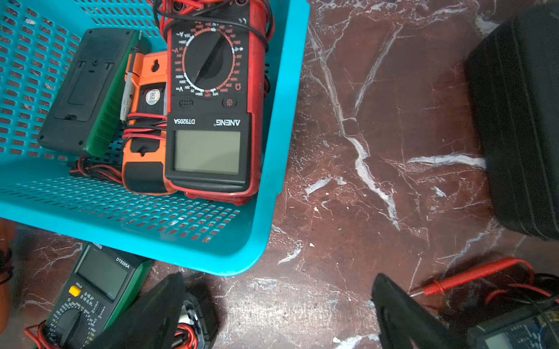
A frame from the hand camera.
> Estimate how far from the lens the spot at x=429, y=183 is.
0.223 meters.
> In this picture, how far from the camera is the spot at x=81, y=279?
0.247 meters.
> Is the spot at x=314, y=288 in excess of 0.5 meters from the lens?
No.
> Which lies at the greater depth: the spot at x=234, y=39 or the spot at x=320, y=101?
The spot at x=320, y=101.
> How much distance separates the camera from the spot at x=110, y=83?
0.245 meters.
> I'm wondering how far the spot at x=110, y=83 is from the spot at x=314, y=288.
0.342 meters.
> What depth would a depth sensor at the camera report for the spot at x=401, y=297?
0.076 meters.
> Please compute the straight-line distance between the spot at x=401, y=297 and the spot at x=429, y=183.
0.198 meters.
